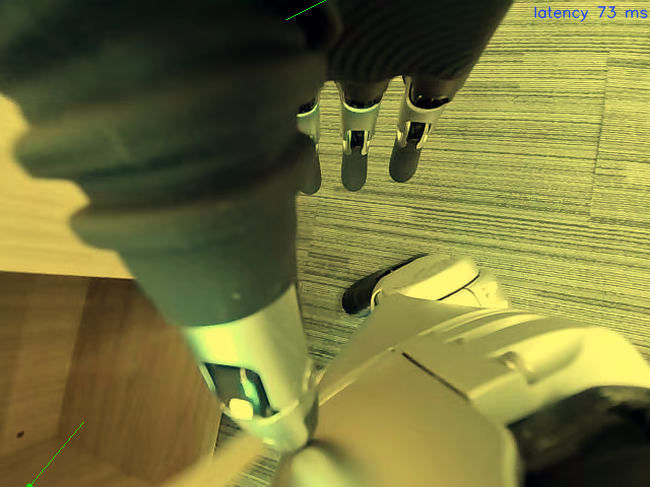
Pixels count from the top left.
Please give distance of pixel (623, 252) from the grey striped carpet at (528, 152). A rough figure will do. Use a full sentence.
The vector from pixel (623, 252) to the grey striped carpet at (528, 152) has a length of 22 centimetres.
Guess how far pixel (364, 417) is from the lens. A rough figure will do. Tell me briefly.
Measured from the camera, pixel (364, 417) is 10 centimetres away.
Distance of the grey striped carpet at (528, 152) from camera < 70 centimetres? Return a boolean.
True
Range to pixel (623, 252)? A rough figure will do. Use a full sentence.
From the viewpoint of this photo, pixel (623, 252) is 49 centimetres away.
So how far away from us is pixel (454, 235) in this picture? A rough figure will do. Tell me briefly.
In camera coordinates, pixel (454, 235) has a depth of 57 centimetres.
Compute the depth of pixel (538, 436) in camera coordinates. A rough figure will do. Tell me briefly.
Looking through the camera, pixel (538, 436) is about 9 centimetres away.
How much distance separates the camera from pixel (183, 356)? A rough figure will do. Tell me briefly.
The distance from the camera to pixel (183, 356) is 62 centimetres.
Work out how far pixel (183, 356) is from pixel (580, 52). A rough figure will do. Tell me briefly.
The straight-line distance between pixel (183, 356) and pixel (580, 52) is 93 centimetres.
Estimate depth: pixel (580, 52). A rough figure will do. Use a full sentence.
Seen from the camera, pixel (580, 52) lies at a depth of 54 centimetres.
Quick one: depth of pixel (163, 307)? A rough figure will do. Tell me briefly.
The camera is separated from pixel (163, 307) by 6 centimetres.
